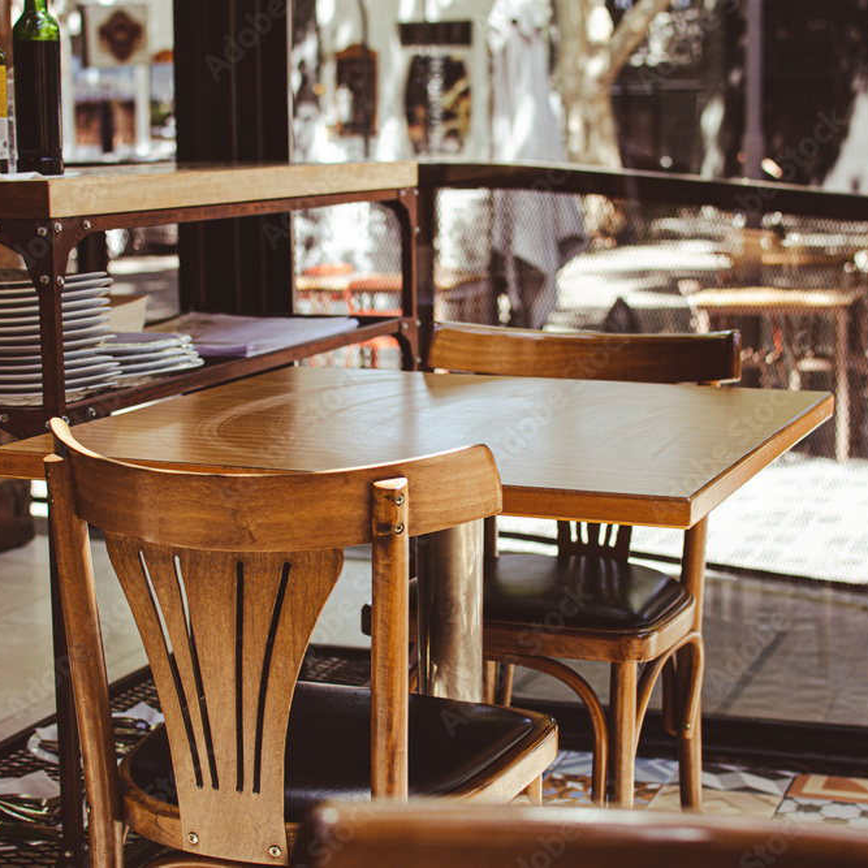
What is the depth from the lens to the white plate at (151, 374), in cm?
214.1
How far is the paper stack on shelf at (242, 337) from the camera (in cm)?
260.7
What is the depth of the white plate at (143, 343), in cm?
220.5
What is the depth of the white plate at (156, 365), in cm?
220.5
